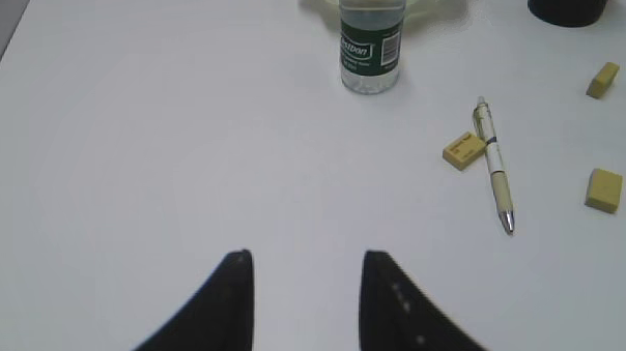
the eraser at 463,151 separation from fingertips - 13.7 in
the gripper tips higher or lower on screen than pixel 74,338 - higher
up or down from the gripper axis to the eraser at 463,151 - down
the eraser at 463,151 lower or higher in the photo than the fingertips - higher
